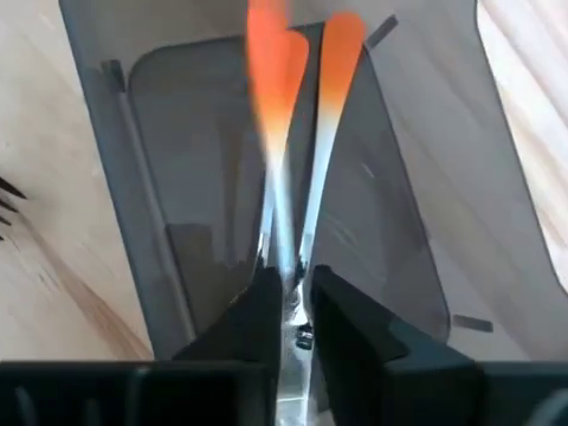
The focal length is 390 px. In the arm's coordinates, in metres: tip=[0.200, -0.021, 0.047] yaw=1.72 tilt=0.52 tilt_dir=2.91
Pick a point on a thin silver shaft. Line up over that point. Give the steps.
Thin silver shaft: pixel (285, 240)
Spot straight below the gripper: (258, 274)
Gap right in the image ≈ 0.010 m
Gap up in the image ≈ 0.014 m
Image right, in the arm's axes = (cos(yaw), sin(yaw)) = (cos(1.72), sin(1.72)) = (-0.149, 0.989)
Image up, in the arm's axes = (-sin(yaw), cos(yaw)) = (-0.989, -0.149)
Move = gap right × image right + gap up × image up = 0.010 × (-0.149, 0.989) + 0.014 × (-0.989, -0.149) = (-0.015, 0.008) m
Target = tip + move = (0.200, -0.021) + (-0.015, 0.008) = (0.185, -0.013) m
Distance to move = √((-0.015)² + 0.008²) = 0.017 m
Already lined up (within 0.02 m)? 0.017 < 0.02, so yes
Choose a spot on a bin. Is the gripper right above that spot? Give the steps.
Bin: pixel (420, 238)
Spot straight below the gripper: (258, 274)
Gap right in the image ≈ 0.084 m
Gap up in the image ≈ 0.017 m
Image right, in the arm's axes = (cos(yaw), sin(yaw)) = (cos(1.72), sin(1.72)) = (-0.149, 0.989)
Image up, in the arm's axes = (-sin(yaw), cos(yaw)) = (-0.989, -0.149)
Move = gap right × image right + gap up × image up = 0.084 × (-0.149, 0.989) + 0.017 × (-0.989, -0.149) = (-0.029, 0.081) m
Target = tip + move = (0.200, -0.021) + (-0.029, 0.081) = (0.171, 0.060) m
Distance to move = √((-0.029)² + 0.081²) = 0.086 m
Lined up (within 0.02 m)? 0.086 ≥ 0.02, so no
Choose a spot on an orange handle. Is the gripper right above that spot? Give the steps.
Orange handle: pixel (272, 64)
Spot straight below the gripper: (258, 274)
Gap right in the image ≈ 0.005 m
Gap up in the image ≈ 0.095 m
Image right, in the arm's axes = (cos(yaw), sin(yaw)) = (cos(1.72), sin(1.72)) = (-0.149, 0.989)
Image up, in the arm's axes = (-sin(yaw), cos(yaw)) = (-0.989, -0.149)
Move = gap right × image right + gap up × image up = 0.005 × (-0.149, 0.989) + 0.095 × (-0.989, -0.149) = (-0.095, -0.009) m
Target = tip + move = (0.200, -0.021) + (-0.095, -0.009) = (0.105, -0.030) m
Distance to move = √((-0.095)² + (-0.009)²) = 0.095 m
Lined up (within 0.02 m)? 0.095 ≥ 0.02, so no
